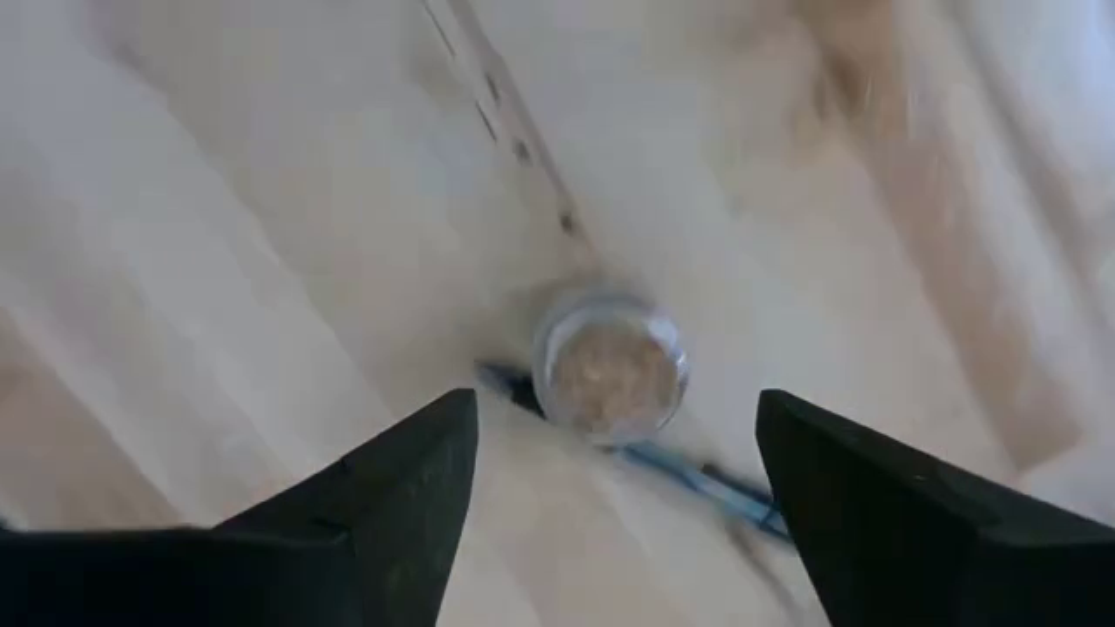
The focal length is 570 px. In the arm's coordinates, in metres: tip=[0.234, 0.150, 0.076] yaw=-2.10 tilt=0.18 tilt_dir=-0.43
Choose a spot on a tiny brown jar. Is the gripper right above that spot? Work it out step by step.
Tiny brown jar: at (608, 364)
Spot straight below the gripper: (604, 328)
Gap right in the image ≈ 0.002 m
Gap up in the image ≈ -0.011 m
Image right, in the arm's axes = (cos(yaw), sin(yaw)) = (cos(-2.10), sin(-2.10)) = (-0.505, -0.863)
Image up, in the arm's axes = (-sin(yaw), cos(yaw)) = (0.863, -0.505)
Move = gap right × image right + gap up × image up = 0.002 × (-0.505, -0.863) + (-0.011) × (0.863, -0.505) = (-0.011, 0.004) m
New position = tip + move = (0.234, 0.150) + (-0.011, 0.004) = (0.223, 0.154) m
Length of the move = √((-0.011)² + 0.004²) = 0.012 m
Lined up (within 0.02 m)? 0.012 < 0.02, so yes
